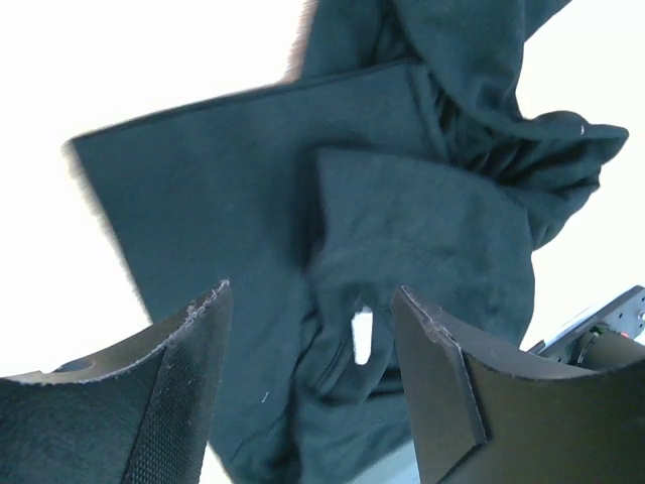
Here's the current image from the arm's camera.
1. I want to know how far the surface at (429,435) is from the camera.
104 millimetres
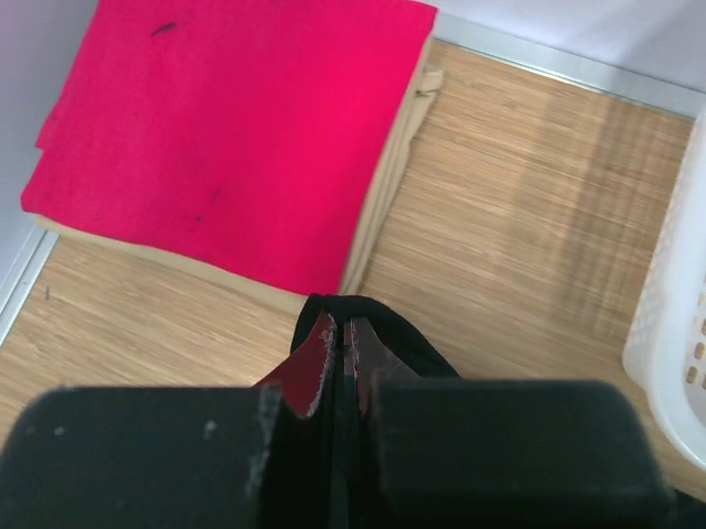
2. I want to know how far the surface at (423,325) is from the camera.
284 millimetres
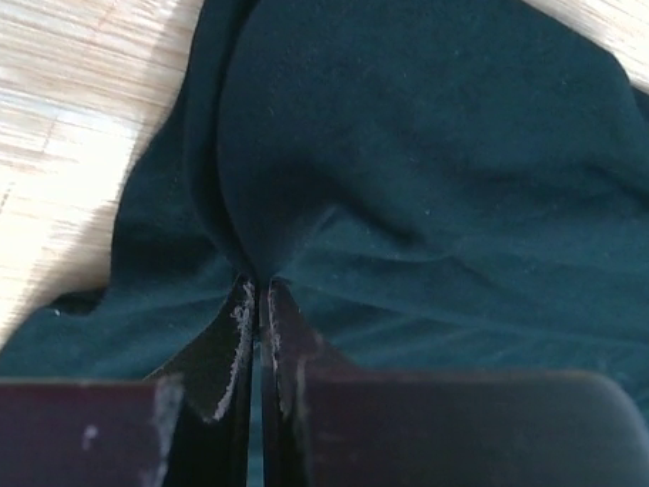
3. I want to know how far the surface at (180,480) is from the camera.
37 millimetres
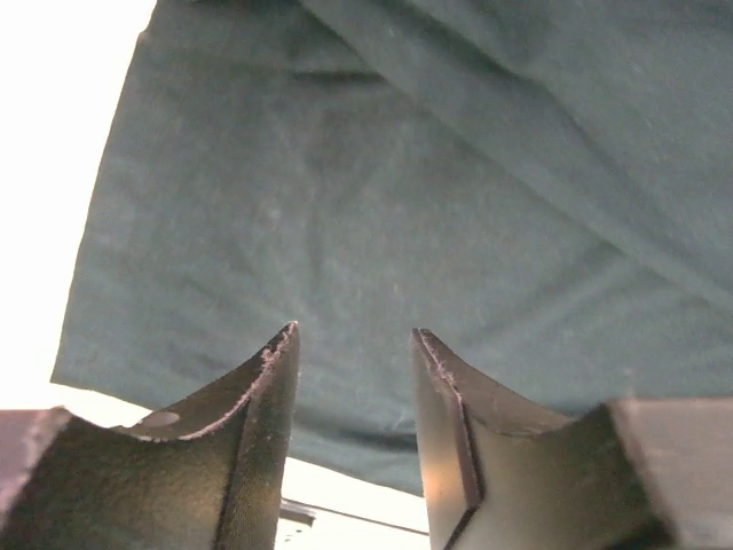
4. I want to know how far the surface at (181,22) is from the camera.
147 millimetres
